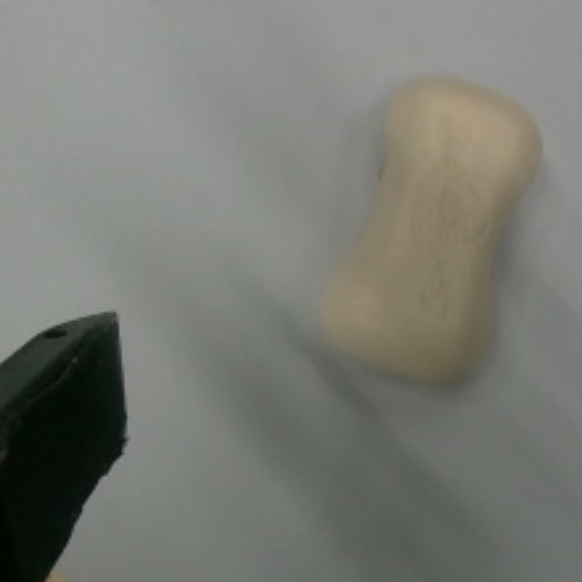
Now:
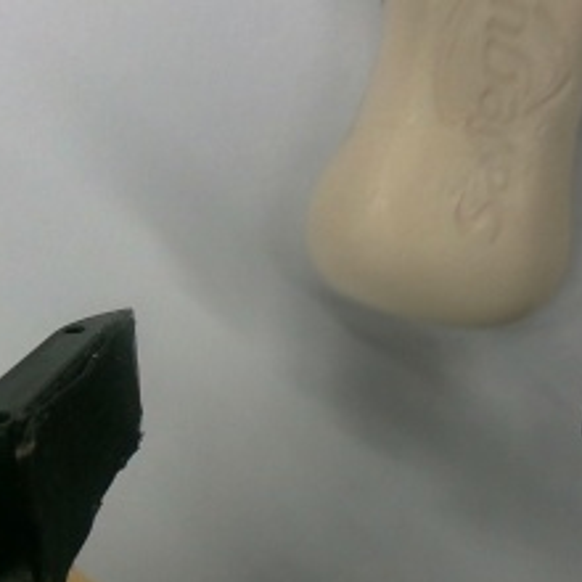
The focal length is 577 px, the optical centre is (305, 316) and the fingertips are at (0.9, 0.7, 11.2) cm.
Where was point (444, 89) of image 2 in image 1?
[417, 223]
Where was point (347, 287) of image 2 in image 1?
[344, 340]
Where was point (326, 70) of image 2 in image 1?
[335, 212]
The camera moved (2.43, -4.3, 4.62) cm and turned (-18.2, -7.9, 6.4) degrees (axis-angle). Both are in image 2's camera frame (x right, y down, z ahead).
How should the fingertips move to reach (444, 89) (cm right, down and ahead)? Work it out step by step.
In image 1: (417, 223)
Lens distortion: small
Corrected for the turn = (417, 223) rotated by (18.2, 7.9, -6.4) degrees = (497, -10)
Disparity in y = -10 − 89 = -99 px
Pixels from centre = -10 − 316 = -326 px
Depth = (focal length × move down − pixels from centre × move ahead) ÷ disparity = (577 × (-4.3) − (-326) × 4.62) ÷ (-99) = (-2481.1 − (-1506.12)) ÷ (-99) = -974.98 ÷ (-99) = 9.8 cm
Right of the camera = (x − centre x) × depth ÷ focal length = (444 − 305) × 9.8 ÷ 577 = 2.4 cm
Down from the camera = (y − centre y) × depth ÷ focal length = (89 − 316) × 9.8 ÷ 577 = -3.9 cm
From the fingertips = (right, down, depth) − fingertips = (2.4, -3.9, 9.8) − (0.9, 0.7, 11.2) = (1.5, -4.6, -1.4) cm
Between the fingers? no
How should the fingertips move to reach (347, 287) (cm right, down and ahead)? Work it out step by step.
In image 1: (344, 340)
Lens distortion: small
Corrected for the turn = (344, 340) rotated by (18.2, 7.9, -6.4) degrees = (421, 142)
Disparity in y = 142 − 287 = -145 px
Pixels from centre = 142 − 316 = -174 px
Depth = (focal length × move down − pixels from centre × move ahead) ÷ disparity = (577 × (-4.3) − (-174) × 4.62) ÷ (-145) = (-2481.1 − (-803.88)) ÷ (-145) = -1677.22 ÷ (-145) = 11.6 cm
Right of the camera = (x − centre x) × depth ÷ focal length = (347 − 305) × 11.6 ÷ 577 = 0.8 cm
Down from the camera = (y − centre y) × depth ÷ focal length = (287 − 316) × 11.6 ÷ 577 = -0.6 cm
From the fingertips = (right, down, depth) − fingertips = (0.8, -0.6, 11.6) − (0.9, 0.7, 11.2) = (-0.1, -1.3, 0.4) cm
Between the fingers? maybe
